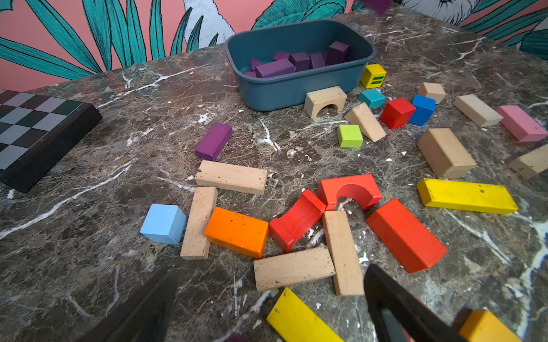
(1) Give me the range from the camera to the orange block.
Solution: 18.8 centimetres
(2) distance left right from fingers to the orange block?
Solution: Left: 3.1 centimetres
